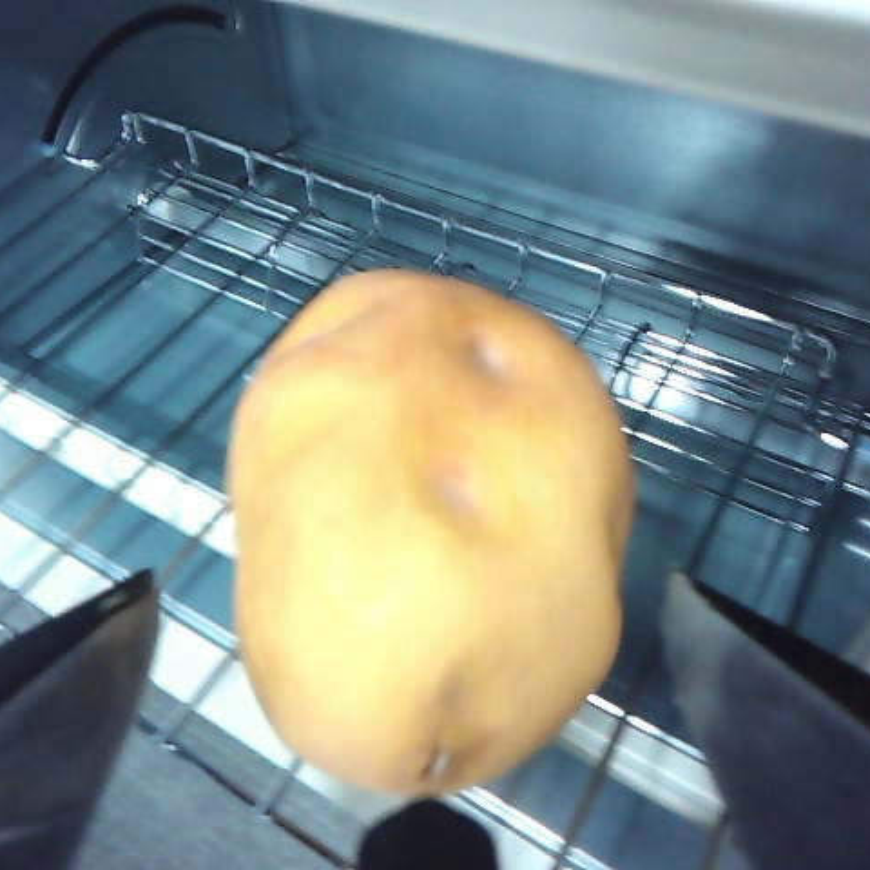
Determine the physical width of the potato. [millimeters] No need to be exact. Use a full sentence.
Side to side, the width of the potato is about 60 millimetres.
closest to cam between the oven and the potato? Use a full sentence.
Of the oven and the potato, nearest the camera position is the potato.
